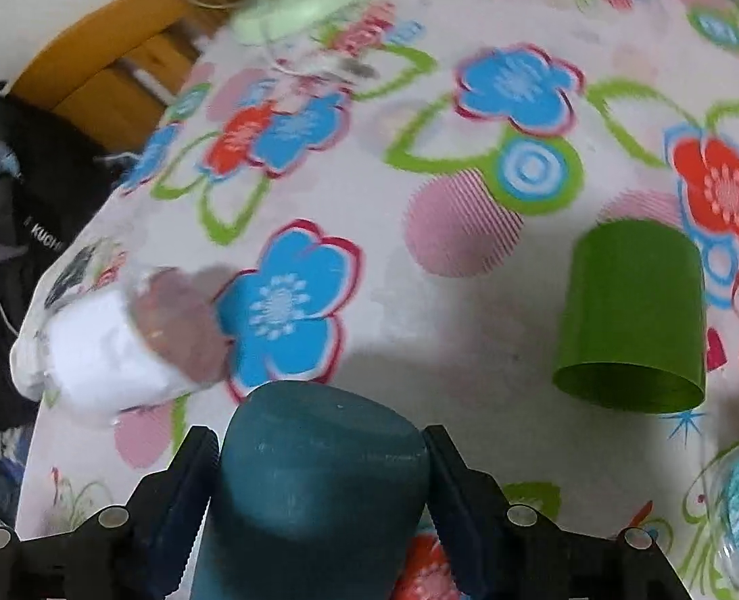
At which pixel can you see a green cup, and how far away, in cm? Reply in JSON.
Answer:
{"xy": [630, 319], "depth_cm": 9.5}

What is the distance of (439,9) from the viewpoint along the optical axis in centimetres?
25.7

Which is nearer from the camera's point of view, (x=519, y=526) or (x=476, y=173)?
(x=519, y=526)

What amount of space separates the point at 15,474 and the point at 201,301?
105.7 cm

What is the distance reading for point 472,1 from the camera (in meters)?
0.25

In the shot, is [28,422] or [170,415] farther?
[28,422]

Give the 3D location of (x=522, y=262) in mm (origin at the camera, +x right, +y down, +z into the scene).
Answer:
(63, -16, 163)

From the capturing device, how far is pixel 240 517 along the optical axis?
0.275 feet

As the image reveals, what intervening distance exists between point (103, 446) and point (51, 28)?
2.399 feet

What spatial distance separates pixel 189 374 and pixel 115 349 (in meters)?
0.03

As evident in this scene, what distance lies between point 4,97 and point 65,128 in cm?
17.0

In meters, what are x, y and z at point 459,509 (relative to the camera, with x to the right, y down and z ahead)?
(0.021, 0.045, 0.082)

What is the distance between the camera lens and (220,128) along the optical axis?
292 mm

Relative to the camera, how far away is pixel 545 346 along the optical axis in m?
0.15

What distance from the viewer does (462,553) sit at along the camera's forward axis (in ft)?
0.25

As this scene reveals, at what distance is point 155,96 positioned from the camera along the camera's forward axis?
0.62 m

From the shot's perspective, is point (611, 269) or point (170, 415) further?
point (170, 415)

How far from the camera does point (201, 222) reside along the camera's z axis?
0.826 feet
